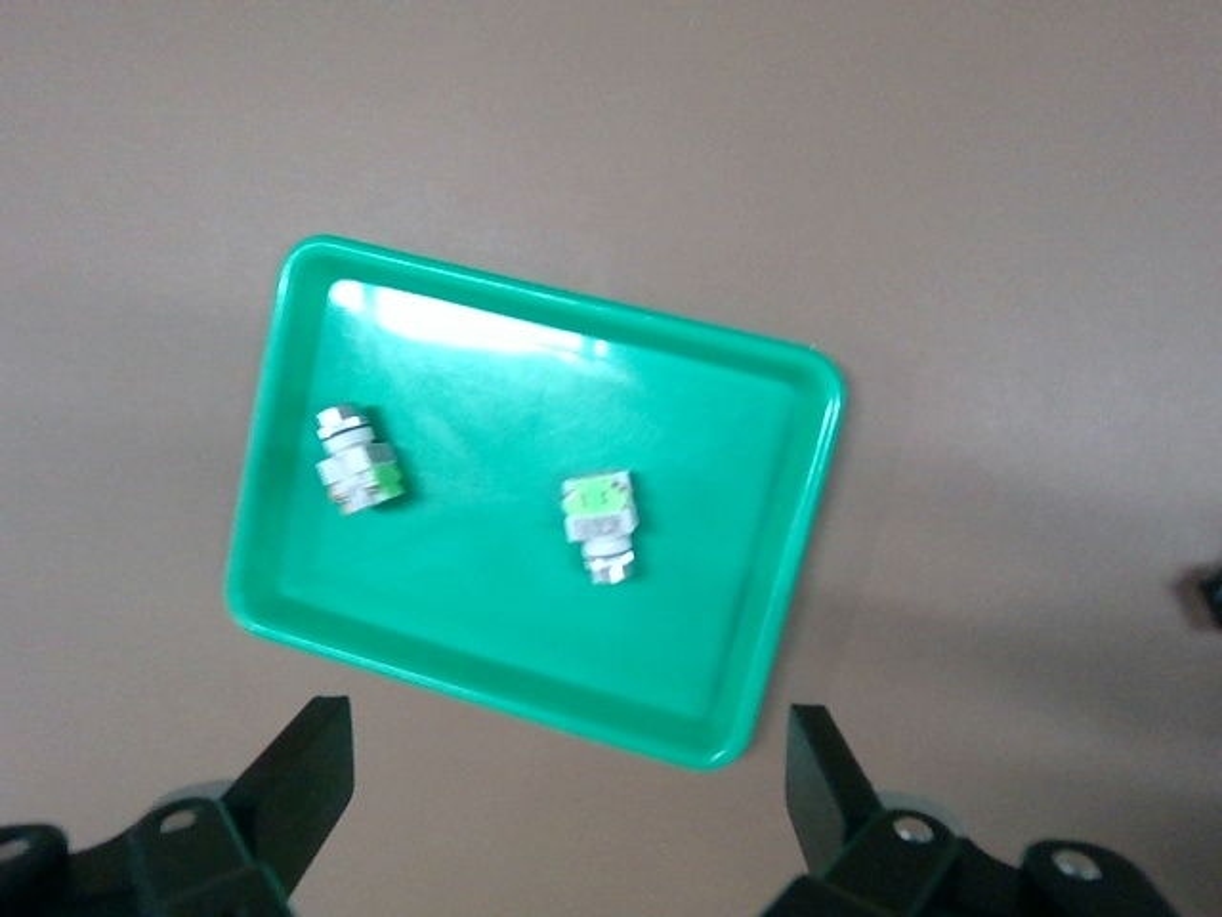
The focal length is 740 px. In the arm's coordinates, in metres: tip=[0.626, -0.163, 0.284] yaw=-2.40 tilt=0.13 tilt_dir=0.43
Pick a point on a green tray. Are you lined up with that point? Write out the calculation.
Green tray: pixel (506, 386)
Going straight down, the gripper lands at: (659, 544)
Gap right in the picture ≈ -0.091 m
Gap up in the picture ≈ 0.099 m
Picture right, in the arm's axes = (cos(yaw), sin(yaw)) = (cos(-2.40), sin(-2.40)) = (-0.737, -0.675)
Picture up, in the arm's axes = (-sin(yaw), cos(yaw)) = (0.675, -0.737)
Move = gap right × picture right + gap up × picture up = -0.091 × (-0.737, -0.675) + 0.099 × (0.675, -0.737) = (0.134, -0.012) m
Target = tip + move = (0.626, -0.163) + (0.134, -0.012) = (0.760, -0.175) m
Length of the move = √(0.134² + (-0.012)²) = 0.135 m
Lined up (within 0.02 m)? 0.135 ≥ 0.02, so no
